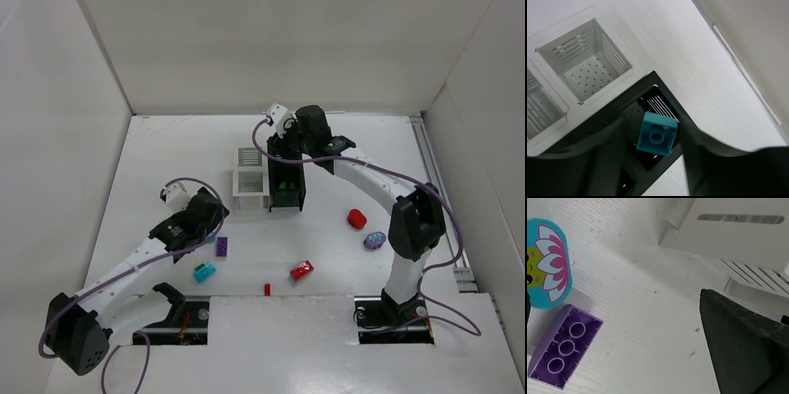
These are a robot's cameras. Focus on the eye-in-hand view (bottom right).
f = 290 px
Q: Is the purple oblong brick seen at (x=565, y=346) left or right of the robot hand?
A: That's left.
